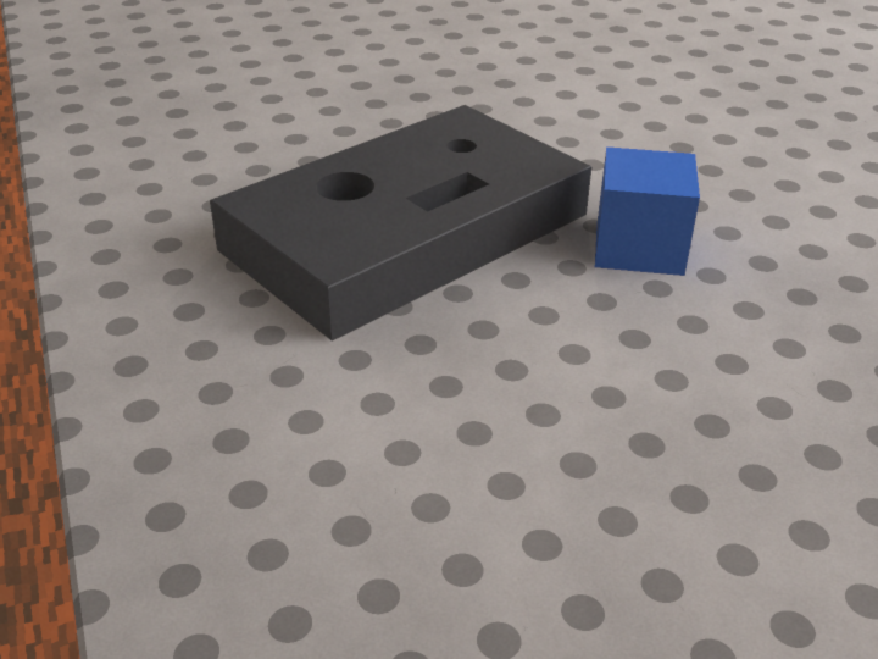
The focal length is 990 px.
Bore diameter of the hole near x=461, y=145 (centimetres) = 1.3
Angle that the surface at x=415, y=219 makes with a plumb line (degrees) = 90
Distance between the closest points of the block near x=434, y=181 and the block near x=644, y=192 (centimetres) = 0.7
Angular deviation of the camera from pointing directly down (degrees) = 52
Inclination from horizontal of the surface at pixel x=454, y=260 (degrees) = 90
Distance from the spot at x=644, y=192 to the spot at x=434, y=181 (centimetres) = 8.5
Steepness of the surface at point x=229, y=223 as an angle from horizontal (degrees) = 89
